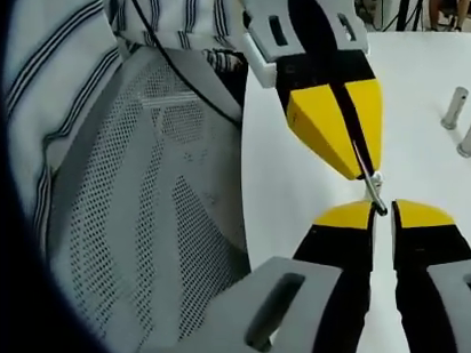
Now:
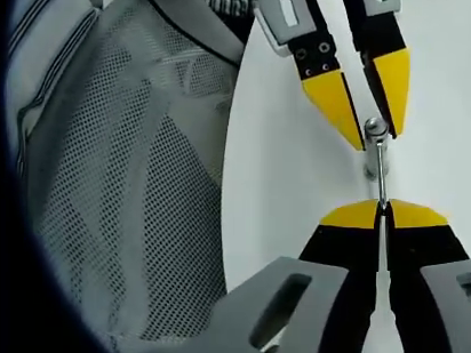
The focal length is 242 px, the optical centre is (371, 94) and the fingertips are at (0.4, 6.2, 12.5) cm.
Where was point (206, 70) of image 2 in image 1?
[211, 123]
